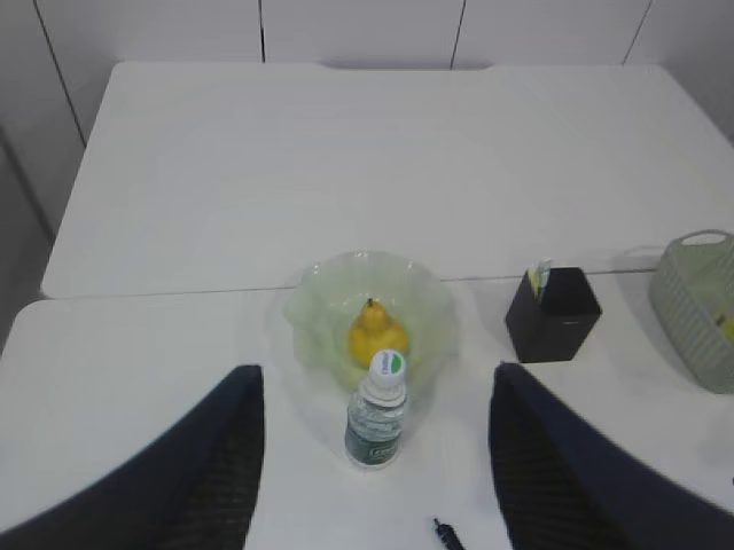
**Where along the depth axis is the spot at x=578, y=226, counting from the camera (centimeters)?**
92.4 centimeters from the camera.

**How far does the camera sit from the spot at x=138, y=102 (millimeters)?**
Its depth is about 1063 millimeters.

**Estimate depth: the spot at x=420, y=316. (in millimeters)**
It's 752 millimeters away.

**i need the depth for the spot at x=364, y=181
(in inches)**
Approximately 37.8 inches.

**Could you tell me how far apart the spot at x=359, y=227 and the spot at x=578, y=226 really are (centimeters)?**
Around 35.9 centimeters, point to point.

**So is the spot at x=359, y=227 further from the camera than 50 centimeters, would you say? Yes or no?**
Yes.

